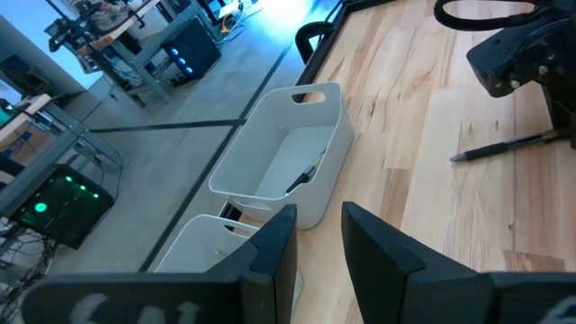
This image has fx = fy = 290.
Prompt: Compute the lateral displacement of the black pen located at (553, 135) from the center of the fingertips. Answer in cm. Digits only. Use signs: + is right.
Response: 26.0

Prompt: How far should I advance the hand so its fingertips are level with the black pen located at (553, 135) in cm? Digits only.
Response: 19.5

